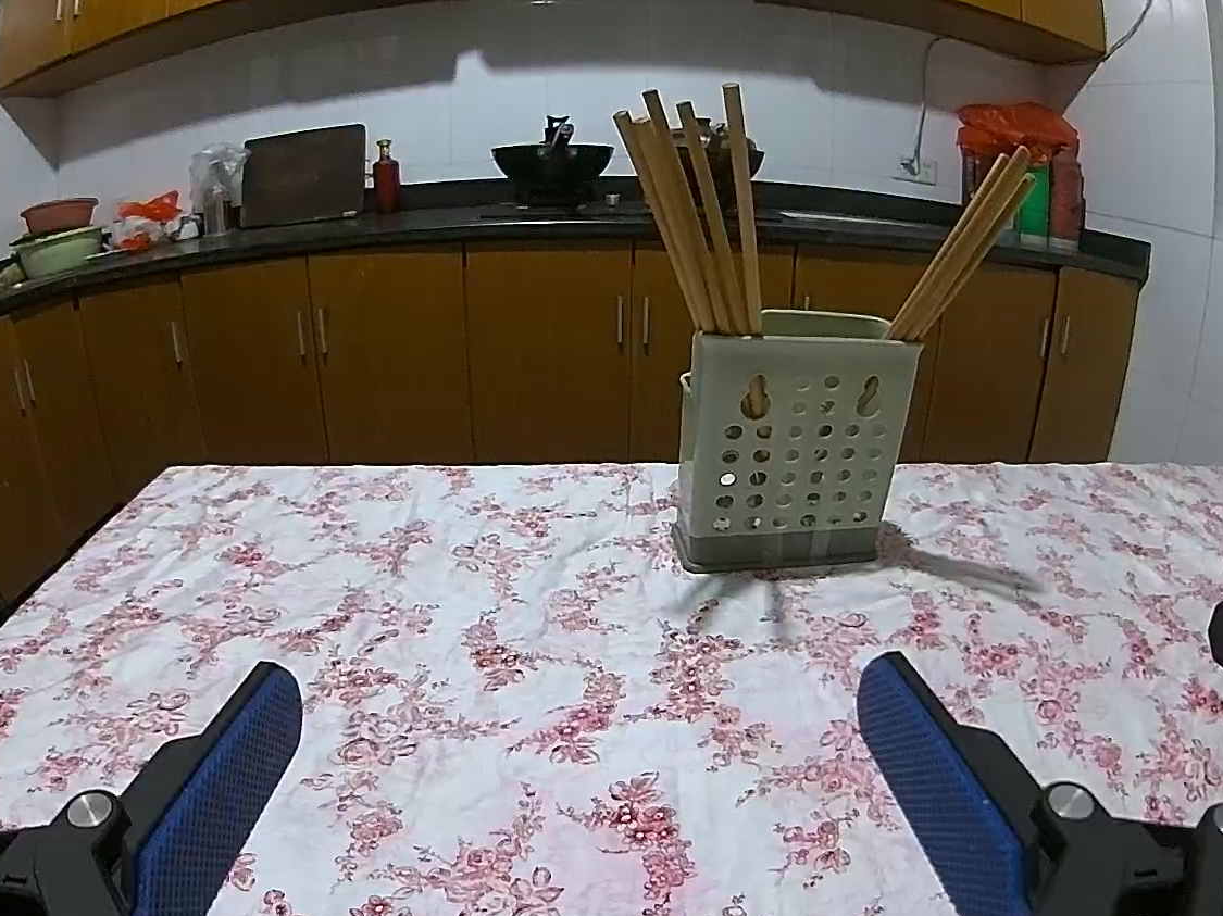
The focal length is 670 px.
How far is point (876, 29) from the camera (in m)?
1.68
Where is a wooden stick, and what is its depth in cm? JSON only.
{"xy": [724, 263], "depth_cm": 30.6}
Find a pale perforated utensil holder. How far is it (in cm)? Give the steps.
Position in the image: (790, 484)
Opposite edges: (791, 566), (803, 310)
Span in the image = √((803 − 791)² + (566 − 310)²) = 256 px
Real span ≈ 15.7 cm
Depth = focal length × real span ÷ span in the image = 670 × 15.7 ÷ 256 = 41.1 cm
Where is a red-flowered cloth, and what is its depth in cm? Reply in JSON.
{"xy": [579, 870], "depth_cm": 21.1}
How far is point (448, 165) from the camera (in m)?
1.88
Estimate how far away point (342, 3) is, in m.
1.57
